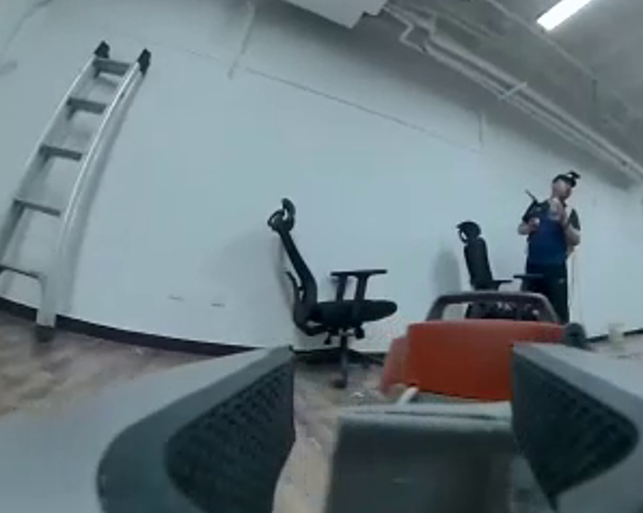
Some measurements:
Estimate the camera's range to the spot at (108, 145).

Its depth is about 2.13 metres.

distance camera the spot at (607, 242)

About 3.78 metres.

What's the camera depth reading for the spot at (374, 283)?

2.64 metres, roughly.

Compute the depth of the spot at (208, 147) in camera coordinates.

That's 2.35 metres.

